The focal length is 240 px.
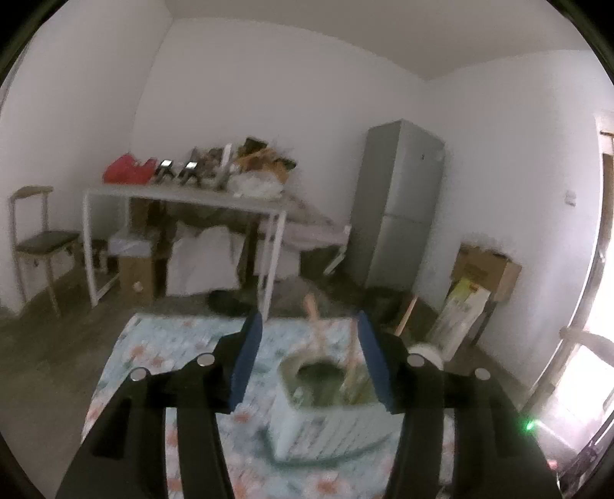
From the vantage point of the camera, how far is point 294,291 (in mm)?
1574

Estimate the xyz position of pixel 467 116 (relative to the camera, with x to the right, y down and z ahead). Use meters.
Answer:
(1.622, -1.430, 1.635)

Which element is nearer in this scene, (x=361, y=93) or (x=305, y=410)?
(x=305, y=410)

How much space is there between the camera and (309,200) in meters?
2.34

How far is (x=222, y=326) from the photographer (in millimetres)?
445

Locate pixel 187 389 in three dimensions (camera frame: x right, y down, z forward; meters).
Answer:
(-0.039, 0.042, 0.060)

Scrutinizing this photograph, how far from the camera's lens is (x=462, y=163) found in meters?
1.79

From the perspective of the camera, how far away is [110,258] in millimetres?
1360

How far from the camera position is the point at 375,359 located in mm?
89

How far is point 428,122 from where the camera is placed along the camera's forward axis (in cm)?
218.9

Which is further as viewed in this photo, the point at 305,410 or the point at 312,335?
the point at 312,335

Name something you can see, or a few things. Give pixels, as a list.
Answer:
- blown-out window (581, 374)

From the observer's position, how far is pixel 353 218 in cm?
243.3

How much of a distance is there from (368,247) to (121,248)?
1.96 meters

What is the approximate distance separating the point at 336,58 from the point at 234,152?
1.60 m

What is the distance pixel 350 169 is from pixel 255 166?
1.26 m

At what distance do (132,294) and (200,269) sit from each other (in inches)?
19.81

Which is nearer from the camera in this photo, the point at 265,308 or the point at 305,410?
the point at 305,410
